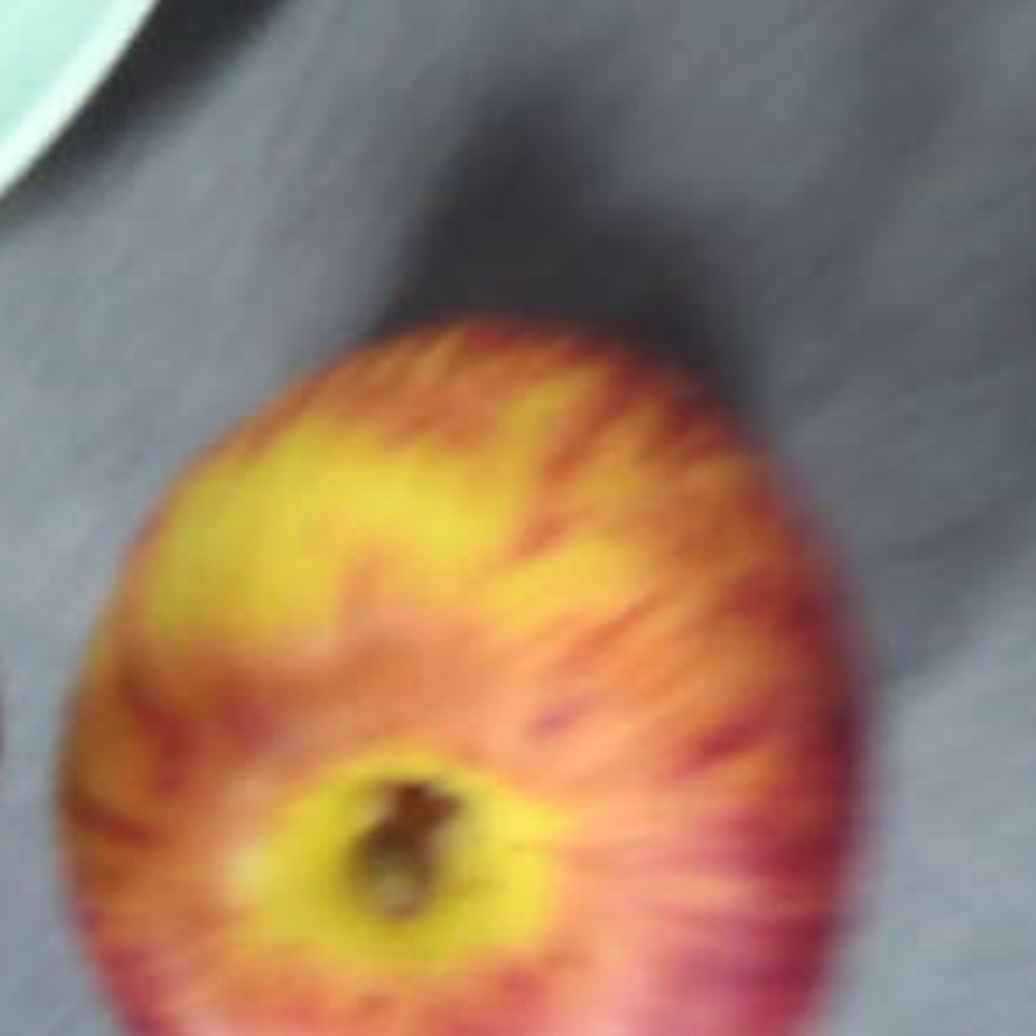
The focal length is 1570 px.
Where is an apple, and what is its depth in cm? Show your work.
Position in the image: (460, 771)
Endpoints: (64, 855), (856, 662)
Size in pixels = √((856 − 64)² + (855 − 662)²) = 815 px
Real size ≈ 6.6 cm
Distance = focal length × real size / size in pixels = 1570 × 6.6 / 815 = 12.7 cm
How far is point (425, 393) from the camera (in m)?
0.129
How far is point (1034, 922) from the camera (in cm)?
19.0
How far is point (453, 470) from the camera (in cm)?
12.1
